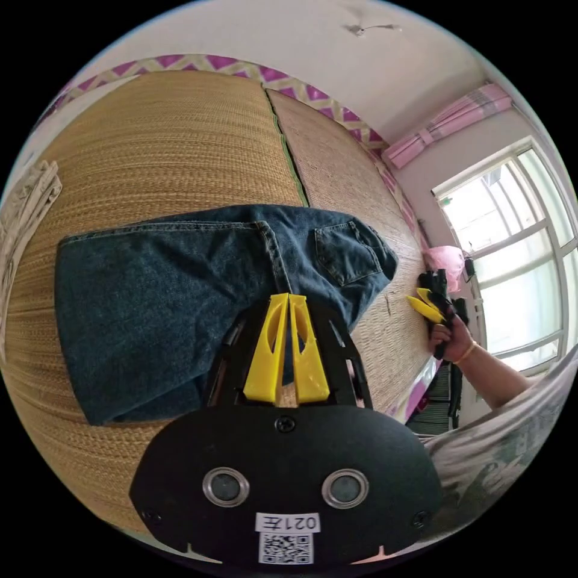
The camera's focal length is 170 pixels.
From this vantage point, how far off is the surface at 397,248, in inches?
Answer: Around 38.6 inches.
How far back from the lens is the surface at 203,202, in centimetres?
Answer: Around 36.4 centimetres.
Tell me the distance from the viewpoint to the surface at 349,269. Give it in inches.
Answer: Around 18.7 inches.
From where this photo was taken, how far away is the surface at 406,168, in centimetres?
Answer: Around 159.5 centimetres.
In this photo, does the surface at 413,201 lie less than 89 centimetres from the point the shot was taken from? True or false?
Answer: False.
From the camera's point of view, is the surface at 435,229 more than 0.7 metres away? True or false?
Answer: True.
